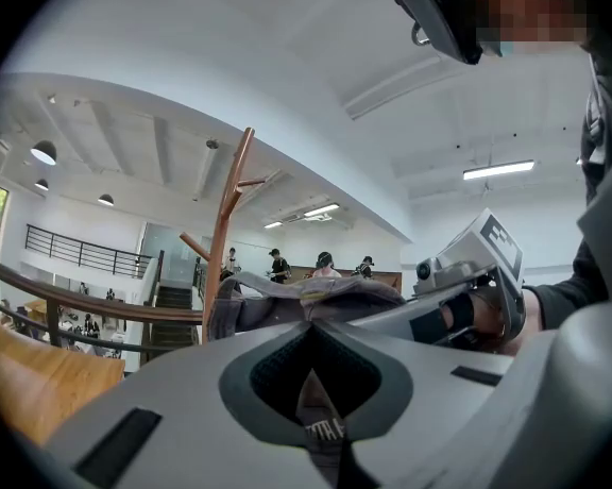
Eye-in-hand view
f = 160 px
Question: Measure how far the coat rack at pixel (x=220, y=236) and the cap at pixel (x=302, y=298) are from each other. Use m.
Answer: 0.34 metres

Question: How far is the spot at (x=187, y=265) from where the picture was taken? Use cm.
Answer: 541 centimetres

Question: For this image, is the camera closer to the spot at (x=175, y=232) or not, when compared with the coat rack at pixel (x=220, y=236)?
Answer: no

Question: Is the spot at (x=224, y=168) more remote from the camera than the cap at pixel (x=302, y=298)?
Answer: yes

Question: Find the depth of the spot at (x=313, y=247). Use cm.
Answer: 549 centimetres

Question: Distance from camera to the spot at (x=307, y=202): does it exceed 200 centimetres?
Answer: yes

